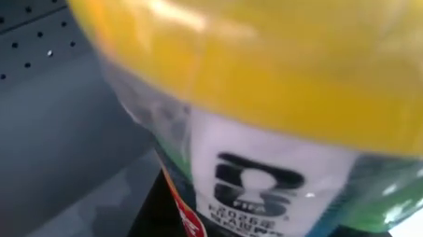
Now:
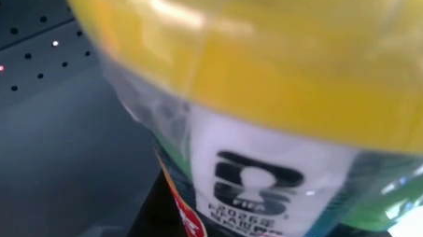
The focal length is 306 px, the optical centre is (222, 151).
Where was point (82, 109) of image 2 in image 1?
[68, 97]
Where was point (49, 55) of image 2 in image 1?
[35, 45]
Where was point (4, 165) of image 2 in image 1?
out of view
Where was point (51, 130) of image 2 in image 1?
[39, 116]
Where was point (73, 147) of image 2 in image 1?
[59, 132]
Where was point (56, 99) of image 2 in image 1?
[43, 87]
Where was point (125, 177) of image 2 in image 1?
[109, 159]
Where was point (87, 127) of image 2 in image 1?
[73, 113]
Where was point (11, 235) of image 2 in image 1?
[0, 213]
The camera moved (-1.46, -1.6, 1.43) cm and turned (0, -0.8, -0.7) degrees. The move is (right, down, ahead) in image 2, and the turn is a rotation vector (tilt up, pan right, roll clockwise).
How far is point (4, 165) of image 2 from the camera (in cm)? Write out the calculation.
In image 1: out of view, so can't triangulate
Depth by eye ≈ 25.0 cm
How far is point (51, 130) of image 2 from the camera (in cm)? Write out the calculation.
In image 1: (39, 116)
Lens distortion: small
Corrected for the turn = (39, 116) rotated by (0, 0.8, 0.7) degrees = (45, 114)
Disparity in y = 114 - 130 = -16 px
Pixels from centre = 114 - 151 = -37 px
Depth = (focal length * move down - pixels from centre * move ahead) / disparity = (306 * (-1.6) - (-37) * 1.43) / (-16) = (-489.6 - (-52.91)) / (-16) = -436.69 / (-16) = 27.3 cm
